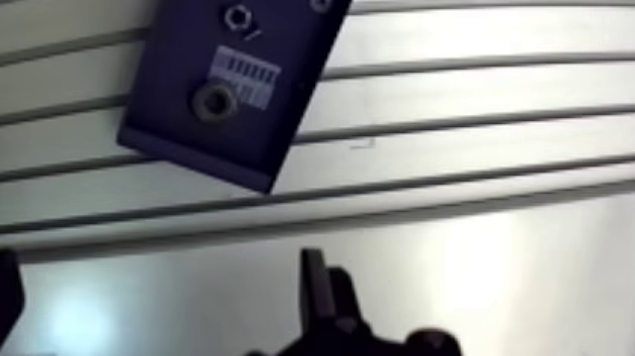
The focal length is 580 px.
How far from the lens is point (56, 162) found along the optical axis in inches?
17.62

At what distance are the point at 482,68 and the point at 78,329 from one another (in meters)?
0.431

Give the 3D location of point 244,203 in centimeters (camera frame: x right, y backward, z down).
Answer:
(-6.1, -48.5, 2.2)

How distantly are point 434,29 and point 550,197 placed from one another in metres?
0.193

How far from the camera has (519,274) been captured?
0.527 metres

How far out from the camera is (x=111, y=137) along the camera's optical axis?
447 millimetres

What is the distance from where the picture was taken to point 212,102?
1.429 feet

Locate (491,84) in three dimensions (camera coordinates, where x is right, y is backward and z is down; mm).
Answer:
(145, -464, -78)

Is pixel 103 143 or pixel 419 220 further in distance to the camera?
pixel 419 220

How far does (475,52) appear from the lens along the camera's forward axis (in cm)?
45.2

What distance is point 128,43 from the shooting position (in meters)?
0.419

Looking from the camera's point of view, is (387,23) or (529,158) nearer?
(387,23)

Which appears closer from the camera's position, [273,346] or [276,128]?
[276,128]

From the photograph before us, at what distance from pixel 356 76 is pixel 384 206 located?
0.116 m

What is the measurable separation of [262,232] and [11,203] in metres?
0.224

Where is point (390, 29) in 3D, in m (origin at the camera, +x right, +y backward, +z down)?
(0.057, -0.438, -0.115)

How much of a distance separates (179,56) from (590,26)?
34.5cm

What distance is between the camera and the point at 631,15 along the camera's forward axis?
1.486ft

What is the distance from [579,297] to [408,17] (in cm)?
33.5

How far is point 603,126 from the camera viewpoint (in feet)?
1.609

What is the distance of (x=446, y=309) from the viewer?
20.97 inches
